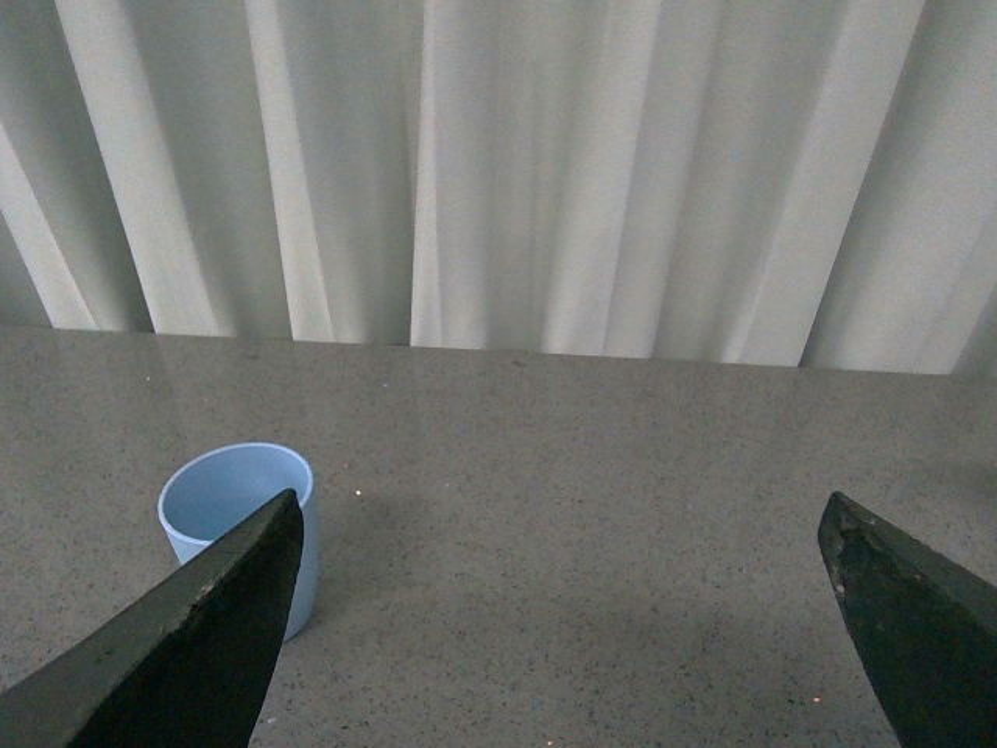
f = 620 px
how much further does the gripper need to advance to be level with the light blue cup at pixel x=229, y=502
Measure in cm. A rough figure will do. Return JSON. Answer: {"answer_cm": 21}
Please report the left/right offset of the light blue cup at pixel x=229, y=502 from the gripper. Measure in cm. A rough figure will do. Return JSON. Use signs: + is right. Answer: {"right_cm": -17}
